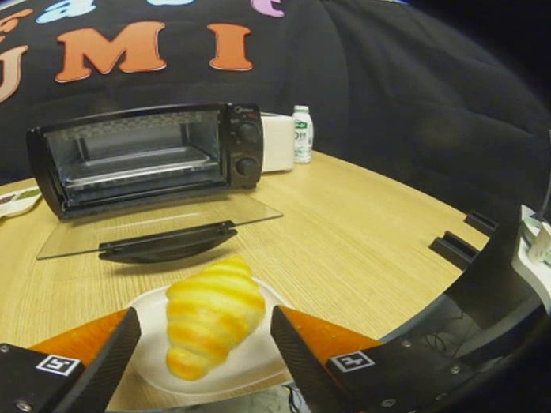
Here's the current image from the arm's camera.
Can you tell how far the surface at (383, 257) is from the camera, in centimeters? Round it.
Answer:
32 cm
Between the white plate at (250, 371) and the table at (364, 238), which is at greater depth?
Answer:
The table
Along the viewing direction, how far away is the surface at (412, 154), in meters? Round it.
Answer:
1.00 m
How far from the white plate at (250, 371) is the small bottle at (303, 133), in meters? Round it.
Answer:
0.59 m
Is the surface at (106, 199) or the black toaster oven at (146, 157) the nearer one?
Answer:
The surface at (106, 199)
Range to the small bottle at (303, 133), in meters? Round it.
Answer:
0.63 m
